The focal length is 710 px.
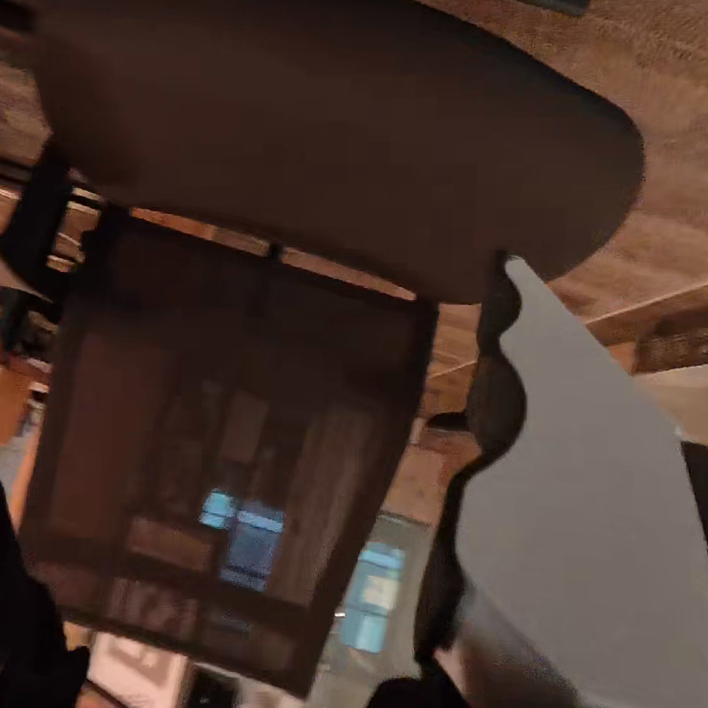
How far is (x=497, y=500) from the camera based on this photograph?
8.3 cm

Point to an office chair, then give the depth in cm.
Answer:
[333, 116], 51.1 cm

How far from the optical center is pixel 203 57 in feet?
1.611

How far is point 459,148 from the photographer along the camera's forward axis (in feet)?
1.701

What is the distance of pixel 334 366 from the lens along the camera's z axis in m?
0.914

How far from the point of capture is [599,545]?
0.263ft

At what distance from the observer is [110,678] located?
104.0 cm
